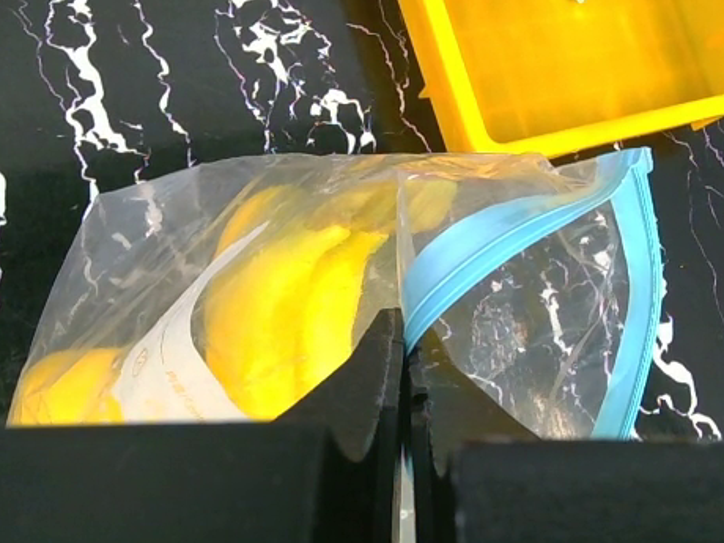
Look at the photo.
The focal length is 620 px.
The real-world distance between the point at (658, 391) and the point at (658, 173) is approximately 15 centimeters.
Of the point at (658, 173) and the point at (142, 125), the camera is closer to the point at (142, 125).
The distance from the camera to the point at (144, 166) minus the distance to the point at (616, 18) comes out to -8 centimeters.
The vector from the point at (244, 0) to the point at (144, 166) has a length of 12 centimeters.
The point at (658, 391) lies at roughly 38 centimeters from the camera.
